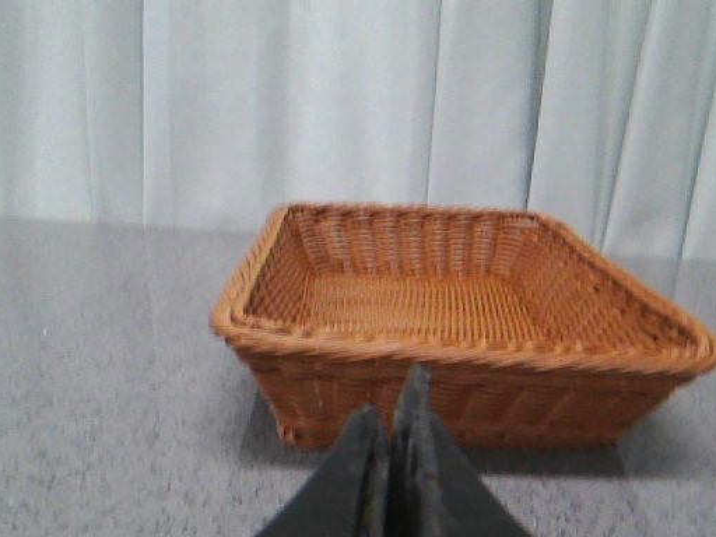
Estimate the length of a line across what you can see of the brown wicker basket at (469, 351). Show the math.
Real size: about 24.0 cm
Edges: (210, 325), (704, 325)
Apparent size = 704 - 210 = 494 px
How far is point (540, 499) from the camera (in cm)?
30.8
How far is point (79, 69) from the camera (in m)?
0.72
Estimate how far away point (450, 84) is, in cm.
73.4
